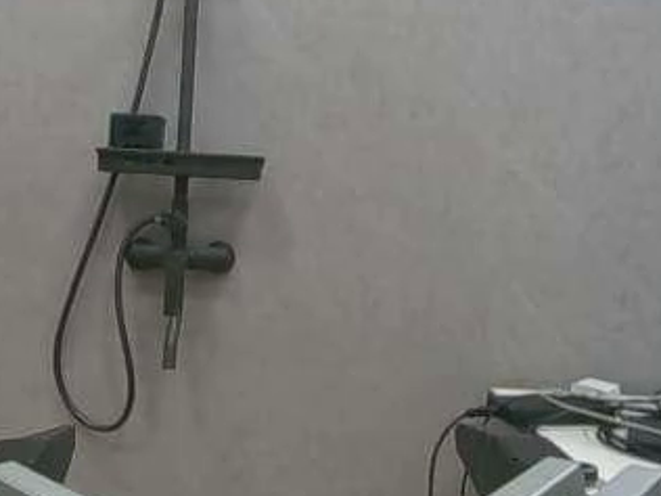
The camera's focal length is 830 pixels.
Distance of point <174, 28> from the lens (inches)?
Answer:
Approximately 58in.
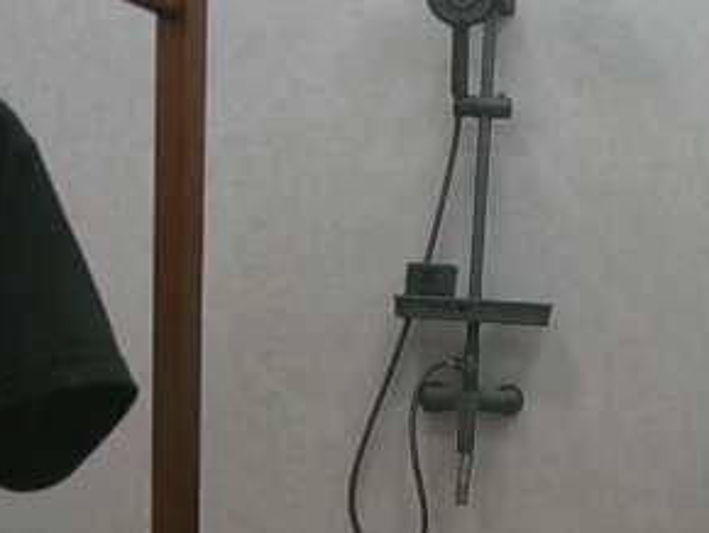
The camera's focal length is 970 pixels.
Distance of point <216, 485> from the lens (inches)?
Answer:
Approximately 76in.
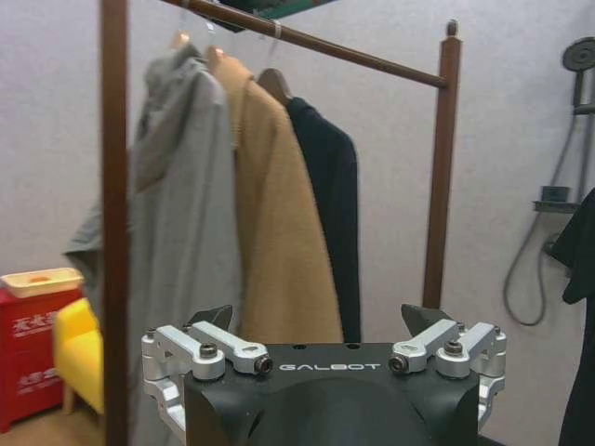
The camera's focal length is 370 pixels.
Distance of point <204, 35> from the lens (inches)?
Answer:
Approximately 94in.
